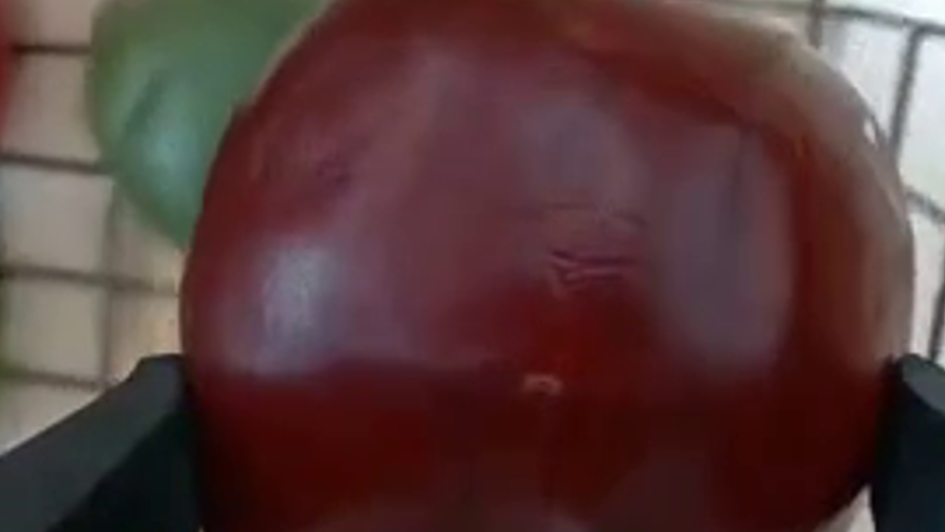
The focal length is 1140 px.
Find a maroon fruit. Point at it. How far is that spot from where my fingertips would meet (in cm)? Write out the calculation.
Where the fingertips would meet: pixel (542, 408), depth ≈ 11.0 cm
Maroon fruit: pixel (530, 358), depth ≈ 8.6 cm
Forward = object depth - fingertip depth = 8.6 - 11.0 = -2.4 cm
Right of the fingertips ≈ -0.3 cm
Down from the fingertips ≈ -0.8 cm
Total distance = sqrt(forward^2 + right^2 + down^2) = sqrt((-2.4)^2 + (-0.3)^2 + (-0.8)^2) = 2.5 cm
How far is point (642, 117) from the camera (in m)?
0.088
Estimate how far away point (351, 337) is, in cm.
8.9
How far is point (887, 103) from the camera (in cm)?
21.9
